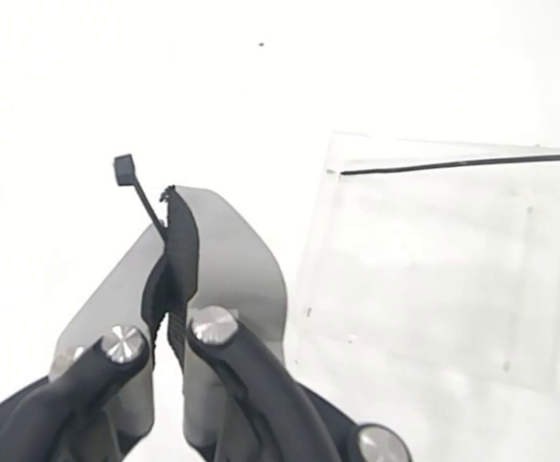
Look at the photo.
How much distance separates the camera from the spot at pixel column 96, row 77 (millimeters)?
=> It's about 304 millimeters away.
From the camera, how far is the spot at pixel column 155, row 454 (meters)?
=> Estimated at 0.234 meters.
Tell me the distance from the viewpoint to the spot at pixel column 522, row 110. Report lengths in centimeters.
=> 25.0 centimeters.
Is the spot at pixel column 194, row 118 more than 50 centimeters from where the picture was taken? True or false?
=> false
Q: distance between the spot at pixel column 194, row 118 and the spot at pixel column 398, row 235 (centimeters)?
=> 13.9 centimeters
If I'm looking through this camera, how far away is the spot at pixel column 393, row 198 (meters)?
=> It's about 0.250 meters away.
